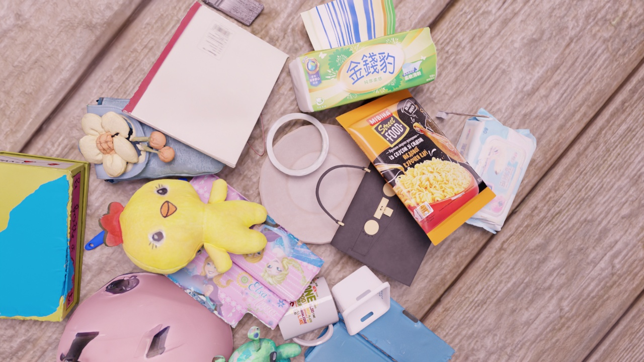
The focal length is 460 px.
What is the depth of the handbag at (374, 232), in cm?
70.3
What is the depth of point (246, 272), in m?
0.656
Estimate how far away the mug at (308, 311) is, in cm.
73.4
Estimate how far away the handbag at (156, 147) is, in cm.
62.5
